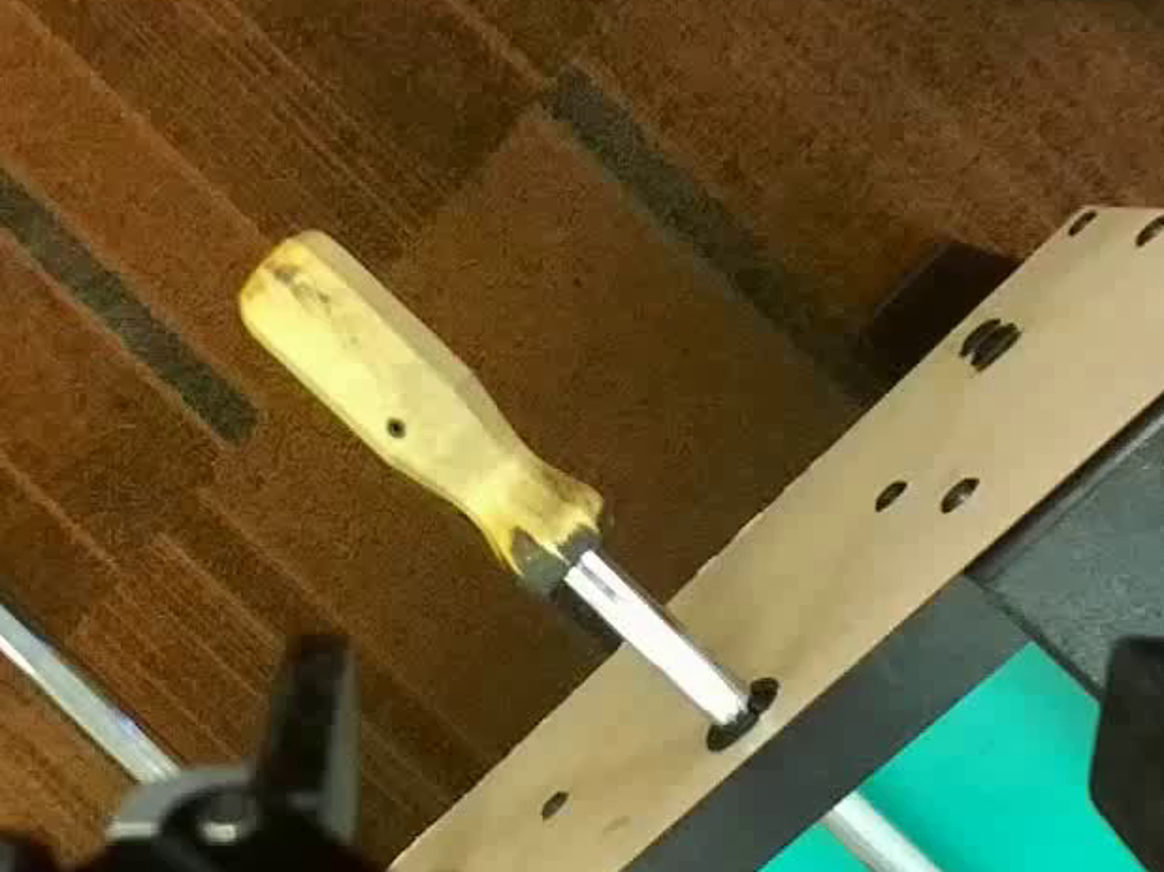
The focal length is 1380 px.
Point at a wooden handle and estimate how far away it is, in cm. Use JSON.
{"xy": [330, 319], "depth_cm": 39.7}
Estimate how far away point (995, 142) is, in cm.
123.6
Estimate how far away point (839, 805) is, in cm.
39.0
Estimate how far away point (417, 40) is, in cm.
131.2
